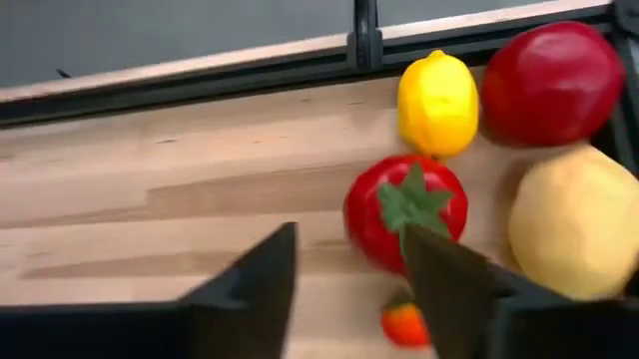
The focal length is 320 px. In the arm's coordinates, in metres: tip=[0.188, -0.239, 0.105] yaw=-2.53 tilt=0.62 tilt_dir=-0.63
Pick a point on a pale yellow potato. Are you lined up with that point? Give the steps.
Pale yellow potato: pixel (573, 219)
Where the gripper would land if lowered vertically: (373, 242)
Gap right in the image ≈ 0.097 m
Gap up in the image ≈ 0.010 m
Image right, in the arm's axes = (cos(yaw), sin(yaw)) = (cos(-2.53), sin(-2.53)) = (-0.819, -0.574)
Image up, in the arm's axes = (-sin(yaw), cos(yaw)) = (0.574, -0.819)
Move = gap right * image right + gap up * image up = 0.097 * (-0.819, -0.574) + 0.010 * (0.574, -0.819) = (-0.074, -0.064) m
New position = tip + move = (0.188, -0.239) + (-0.074, -0.064) = (0.114, -0.303) m
Distance to move = sqrt((-0.074)^2 + (-0.064)^2) = 0.098 m
Lined up (within 0.02 m)? 0.098 >= 0.02, so no
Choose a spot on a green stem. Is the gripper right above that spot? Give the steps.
Green stem: pixel (405, 208)
Where the gripper would land if lowered vertically: (373, 242)
Gap right in the image ≈ 0.018 m
Gap up in the image ≈ 0.017 m
Image right, in the arm's axes = (cos(yaw), sin(yaw)) = (cos(-2.53), sin(-2.53)) = (-0.819, -0.574)
Image up, in the arm's axes = (-sin(yaw), cos(yaw)) = (0.574, -0.819)
Move = gap right * image right + gap up * image up = 0.018 * (-0.819, -0.574) + 0.017 * (0.574, -0.819) = (-0.005, -0.024) m
New position = tip + move = (0.188, -0.239) + (-0.005, -0.024) = (0.183, -0.263) m
Distance to move = sqrt((-0.005)^2 + (-0.024)^2) = 0.025 m
Lined up (within 0.02 m)? 0.025 >= 0.02, so no
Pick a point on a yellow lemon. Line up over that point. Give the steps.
Yellow lemon: pixel (437, 100)
Where the gripper would land if lowered vertically: (373, 242)
Gap right in the image ≈ 0.040 m
Gap up in the image ≈ 0.081 m
Image right, in the arm's axes = (cos(yaw), sin(yaw)) = (cos(-2.53), sin(-2.53)) = (-0.819, -0.574)
Image up, in the arm's axes = (-sin(yaw), cos(yaw)) = (0.574, -0.819)
Move = gap right * image right + gap up * image up = 0.040 * (-0.819, -0.574) + 0.081 * (0.574, -0.819) = (0.014, -0.089) m
New position = tip + move = (0.188, -0.239) + (0.014, -0.089) = (0.202, -0.328) m
Distance to move = sqrt(0.014^2 + (-0.089)^2) = 0.090 m
Already lined up (within 0.02 m)? 0.090 >= 0.02, so no
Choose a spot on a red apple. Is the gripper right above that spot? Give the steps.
Red apple: pixel (549, 85)
Where the gripper would land if lowered vertically: (373, 242)
Gap right in the image ≈ 0.096 m
Gap up in the image ≈ 0.081 m
Image right, in the arm's axes = (cos(yaw), sin(yaw)) = (cos(-2.53), sin(-2.53)) = (-0.819, -0.574)
Image up, in the arm's axes = (-sin(yaw), cos(yaw)) = (0.574, -0.819)
Move = gap right * image right + gap up * image up = 0.096 * (-0.819, -0.574) + 0.081 * (0.574, -0.819) = (-0.032, -0.121) m
New position = tip + move = (0.188, -0.239) + (-0.032, -0.121) = (0.156, -0.360) m
Distance to move = sqrt((-0.032)^2 + (-0.121)^2) = 0.125 m
Lined up (within 0.02 m)? 0.125 >= 0.02, so no
